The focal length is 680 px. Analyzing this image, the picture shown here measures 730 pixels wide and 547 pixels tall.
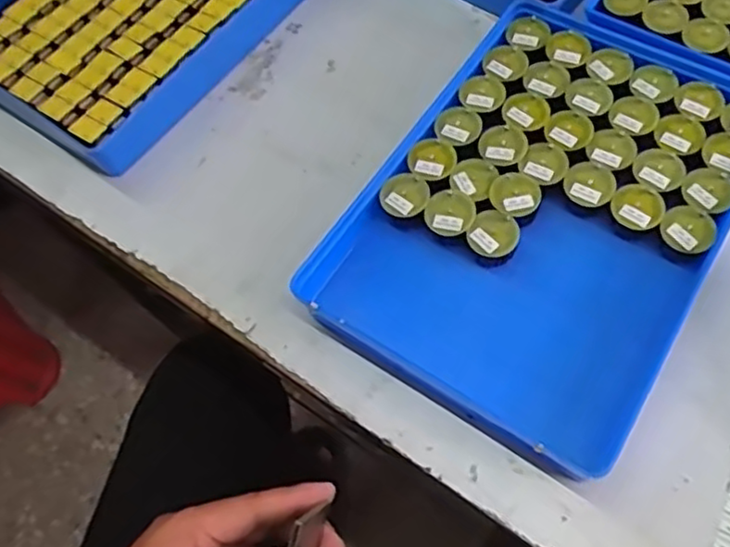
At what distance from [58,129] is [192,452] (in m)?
0.334

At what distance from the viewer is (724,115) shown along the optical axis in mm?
477

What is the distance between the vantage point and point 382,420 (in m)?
0.447

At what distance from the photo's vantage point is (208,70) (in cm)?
58.9

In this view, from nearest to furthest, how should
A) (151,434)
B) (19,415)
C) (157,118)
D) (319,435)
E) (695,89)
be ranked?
(695,89)
(157,118)
(151,434)
(319,435)
(19,415)

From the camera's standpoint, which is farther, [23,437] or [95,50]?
[23,437]

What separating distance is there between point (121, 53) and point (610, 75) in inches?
15.94

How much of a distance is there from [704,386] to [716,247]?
0.091 meters

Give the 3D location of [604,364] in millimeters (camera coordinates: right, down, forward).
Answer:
(158, 60, 439)

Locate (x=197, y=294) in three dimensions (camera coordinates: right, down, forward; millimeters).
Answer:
(-121, 15, 509)

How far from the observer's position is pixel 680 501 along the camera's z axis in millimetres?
400

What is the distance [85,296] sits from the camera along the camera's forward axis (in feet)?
5.503

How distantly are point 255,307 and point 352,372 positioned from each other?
0.295 ft

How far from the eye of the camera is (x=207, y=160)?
0.560 meters

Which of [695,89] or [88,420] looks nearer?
[695,89]

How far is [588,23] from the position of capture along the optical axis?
530 millimetres

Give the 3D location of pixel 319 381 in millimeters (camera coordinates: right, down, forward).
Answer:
(-30, 72, 464)

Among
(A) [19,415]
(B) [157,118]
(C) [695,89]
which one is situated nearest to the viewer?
(C) [695,89]

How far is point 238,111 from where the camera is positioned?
58.1 centimetres

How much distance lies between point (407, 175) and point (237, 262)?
14.0 cm

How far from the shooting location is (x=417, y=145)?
49.9 cm

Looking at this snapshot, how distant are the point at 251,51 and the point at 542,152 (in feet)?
0.947

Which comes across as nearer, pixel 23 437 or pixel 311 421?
pixel 311 421
